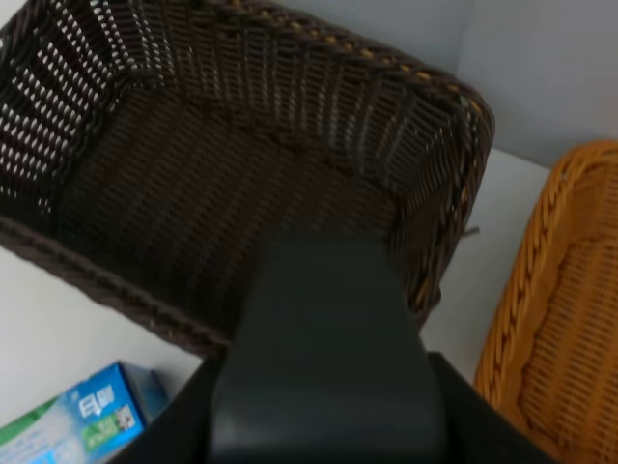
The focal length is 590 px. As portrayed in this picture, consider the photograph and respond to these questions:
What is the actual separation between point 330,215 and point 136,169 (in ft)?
0.485

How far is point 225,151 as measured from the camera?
437mm

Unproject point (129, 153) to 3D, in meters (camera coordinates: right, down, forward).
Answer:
(-0.135, -0.060, 0.440)

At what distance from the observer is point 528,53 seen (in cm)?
33.3

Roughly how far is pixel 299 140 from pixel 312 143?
10 mm

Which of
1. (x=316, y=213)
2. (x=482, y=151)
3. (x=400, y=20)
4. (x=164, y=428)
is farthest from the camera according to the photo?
(x=316, y=213)

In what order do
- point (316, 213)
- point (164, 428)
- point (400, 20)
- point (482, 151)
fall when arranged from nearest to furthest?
1. point (164, 428)
2. point (482, 151)
3. point (400, 20)
4. point (316, 213)

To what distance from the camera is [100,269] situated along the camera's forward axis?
1.013ft

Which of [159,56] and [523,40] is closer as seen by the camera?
[523,40]

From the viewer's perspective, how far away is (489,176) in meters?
0.427

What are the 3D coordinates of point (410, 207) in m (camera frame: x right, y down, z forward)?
(0.067, -0.018, 0.397)

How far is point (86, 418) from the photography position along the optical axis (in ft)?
1.012

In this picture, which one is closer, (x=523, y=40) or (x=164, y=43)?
(x=523, y=40)

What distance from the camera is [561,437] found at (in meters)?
0.356

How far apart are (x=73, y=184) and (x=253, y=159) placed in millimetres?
132

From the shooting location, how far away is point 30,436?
1.010 ft

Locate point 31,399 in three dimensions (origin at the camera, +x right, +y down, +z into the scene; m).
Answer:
(-0.183, 0.108, 0.387)

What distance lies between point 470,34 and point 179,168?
22.1 centimetres

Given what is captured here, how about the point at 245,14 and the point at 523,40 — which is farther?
the point at 245,14

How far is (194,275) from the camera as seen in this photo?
405 millimetres

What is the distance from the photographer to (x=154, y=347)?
0.395m

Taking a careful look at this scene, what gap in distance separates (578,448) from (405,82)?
9.45 inches

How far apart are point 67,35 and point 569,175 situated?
13.12 inches
